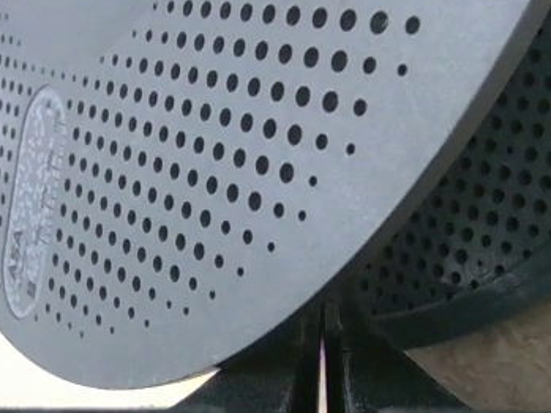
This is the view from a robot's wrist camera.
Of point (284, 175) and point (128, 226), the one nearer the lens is point (284, 175).
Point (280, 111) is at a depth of nine centimetres.
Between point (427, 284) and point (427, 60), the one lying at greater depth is point (427, 284).
